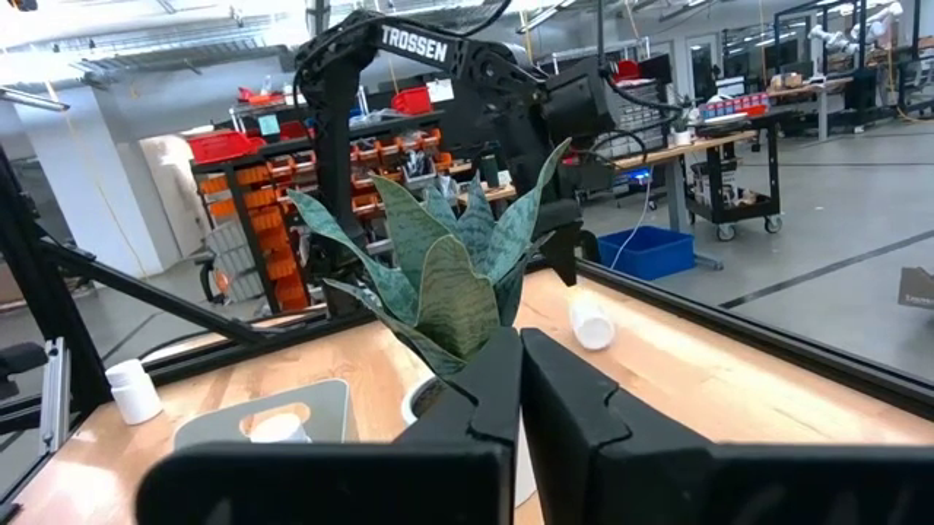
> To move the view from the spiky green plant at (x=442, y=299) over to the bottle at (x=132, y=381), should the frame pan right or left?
Left
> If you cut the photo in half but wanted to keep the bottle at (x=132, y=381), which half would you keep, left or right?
Left
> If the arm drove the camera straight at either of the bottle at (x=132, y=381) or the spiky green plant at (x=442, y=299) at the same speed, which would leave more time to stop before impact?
The bottle
